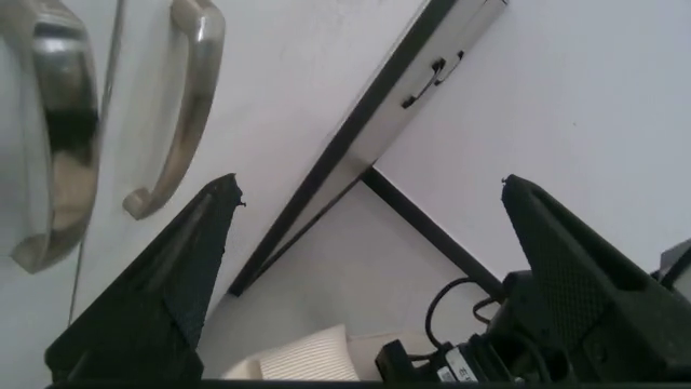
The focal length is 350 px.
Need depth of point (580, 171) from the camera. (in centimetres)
98.8 cm

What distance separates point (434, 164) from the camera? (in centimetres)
111.8 cm

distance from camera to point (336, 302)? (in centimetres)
106.8 cm

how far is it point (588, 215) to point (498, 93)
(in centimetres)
44.6 cm

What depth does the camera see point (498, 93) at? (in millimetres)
1005 mm

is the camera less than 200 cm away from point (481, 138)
yes

